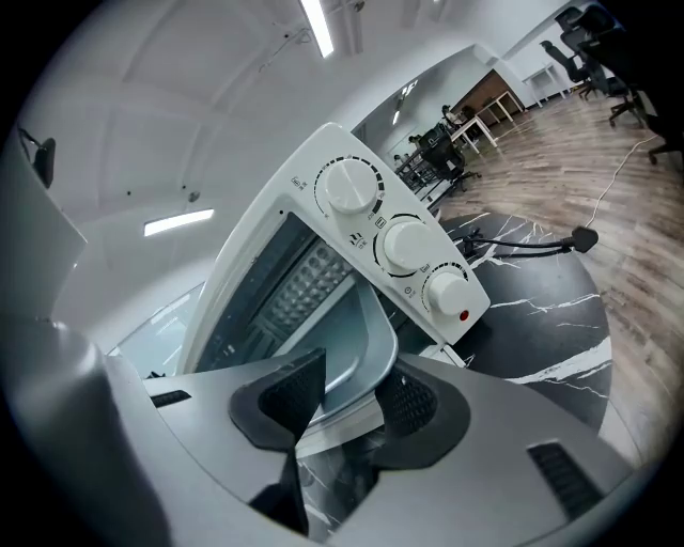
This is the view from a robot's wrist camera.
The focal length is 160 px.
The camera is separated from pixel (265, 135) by 221.9 cm.
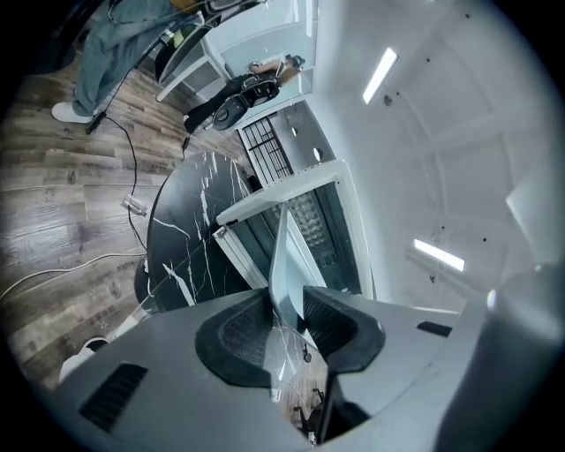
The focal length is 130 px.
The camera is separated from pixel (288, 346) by 30.5 cm.
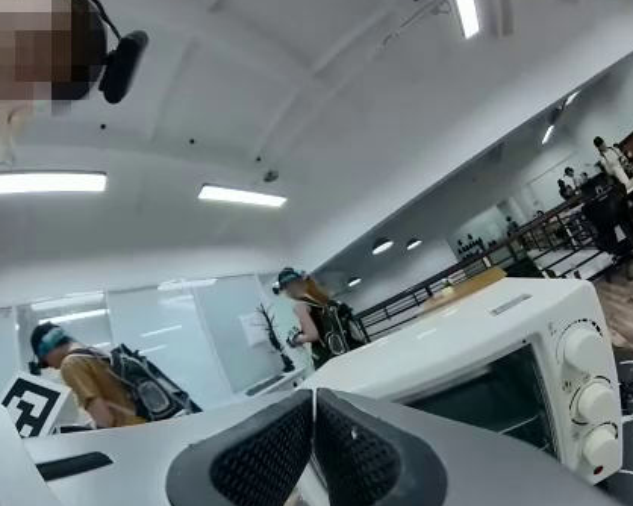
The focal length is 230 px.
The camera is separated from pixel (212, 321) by 288.8 cm.
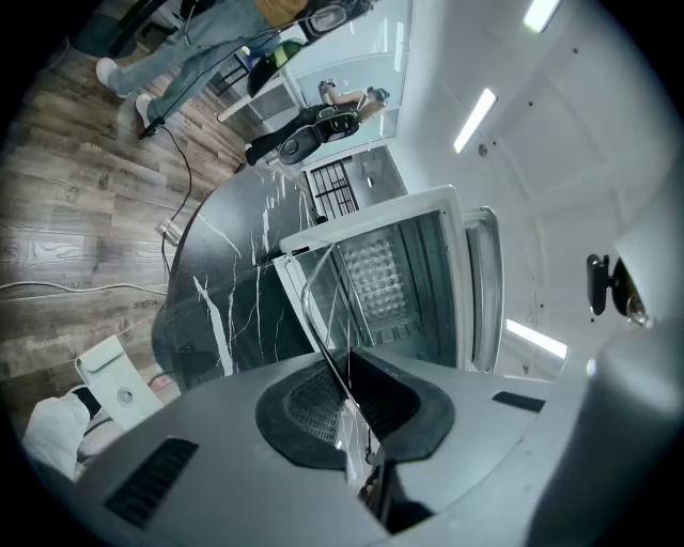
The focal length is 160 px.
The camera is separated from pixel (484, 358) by 20.4 cm.
